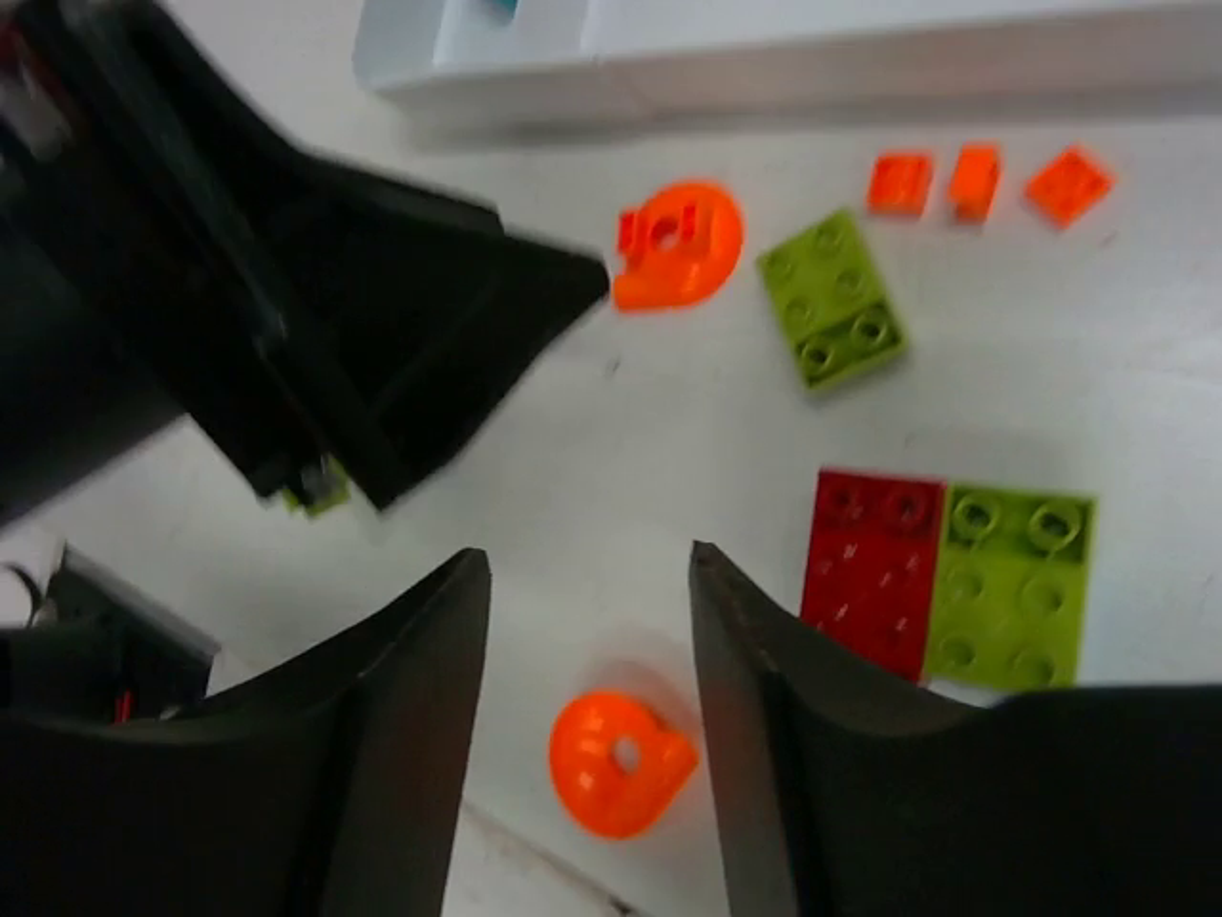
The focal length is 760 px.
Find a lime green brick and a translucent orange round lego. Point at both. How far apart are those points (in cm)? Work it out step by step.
Lime green brick: pixel (842, 329), depth ≈ 22.0 cm
Translucent orange round lego: pixel (621, 765), depth ≈ 25.2 cm
Offset in the image plane ≈ 15.4 cm
Depth offset = 25.2 - 22.0 = 3.2 cm
Straight-line distance = sqrt(offset in the image plane^2 + depth offset^2) = sqrt(15.4^2 + 3.2^2) = 15.7 cm
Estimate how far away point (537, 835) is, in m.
0.280
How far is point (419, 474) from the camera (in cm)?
16.7
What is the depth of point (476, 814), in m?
0.296
